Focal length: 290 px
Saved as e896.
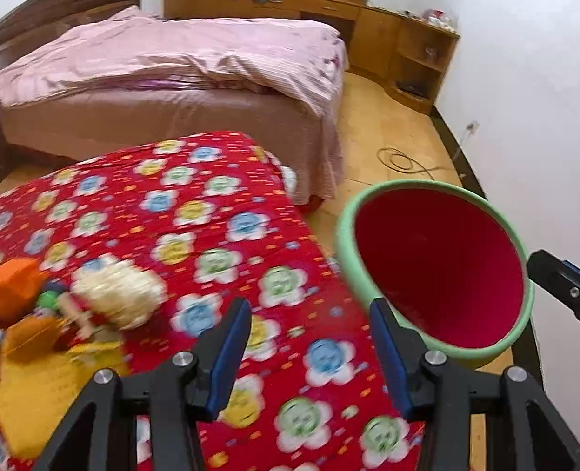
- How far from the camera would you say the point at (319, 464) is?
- 143mm
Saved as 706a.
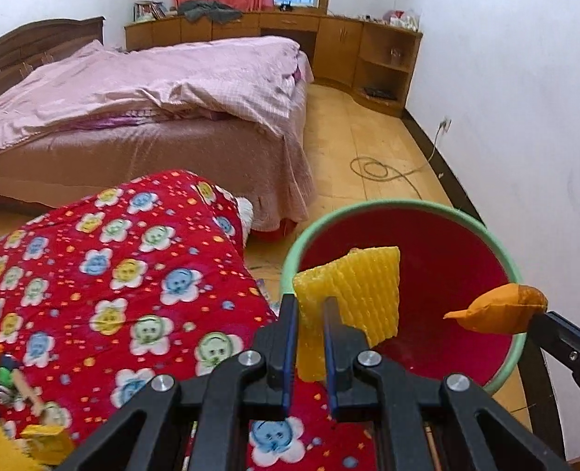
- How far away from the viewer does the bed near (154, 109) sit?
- 757mm
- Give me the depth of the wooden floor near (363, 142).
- 1787mm
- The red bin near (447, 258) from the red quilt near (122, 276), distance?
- 367mm
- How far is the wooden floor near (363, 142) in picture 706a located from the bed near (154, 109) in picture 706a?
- 1397mm
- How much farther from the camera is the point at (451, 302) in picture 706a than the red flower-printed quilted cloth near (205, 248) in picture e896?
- 81mm
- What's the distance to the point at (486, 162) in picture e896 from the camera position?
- 1229mm
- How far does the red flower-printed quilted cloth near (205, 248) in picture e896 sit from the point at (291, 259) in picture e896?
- 79mm
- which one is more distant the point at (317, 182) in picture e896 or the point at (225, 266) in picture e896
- the point at (317, 182) in picture e896
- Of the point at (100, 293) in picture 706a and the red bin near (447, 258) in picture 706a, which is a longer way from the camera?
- the red bin near (447, 258) in picture 706a
